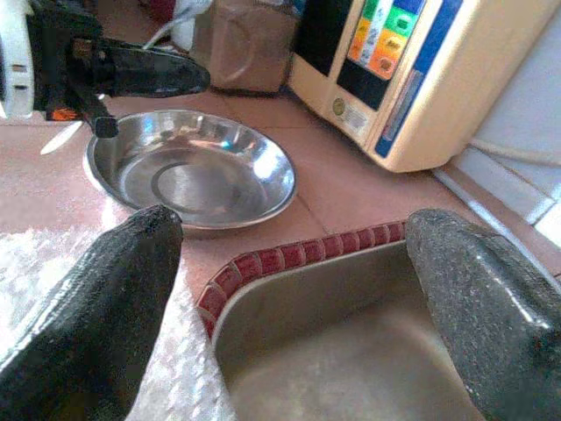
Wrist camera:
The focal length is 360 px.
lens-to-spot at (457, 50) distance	0.292 m
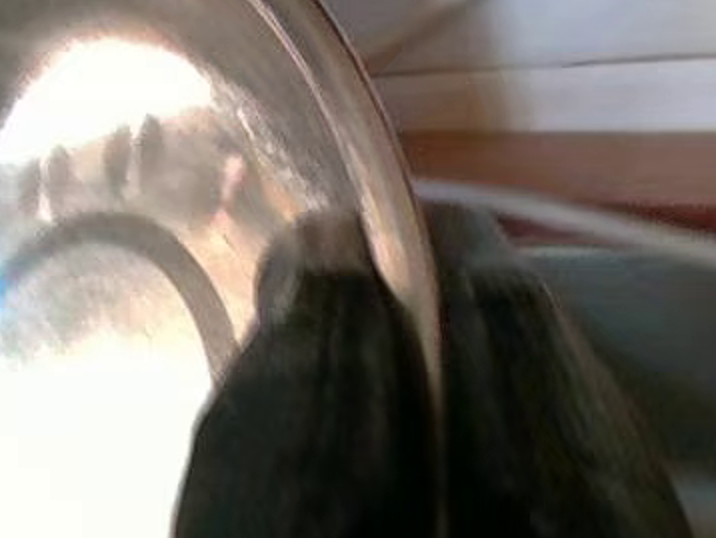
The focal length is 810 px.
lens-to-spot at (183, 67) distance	0.127 m
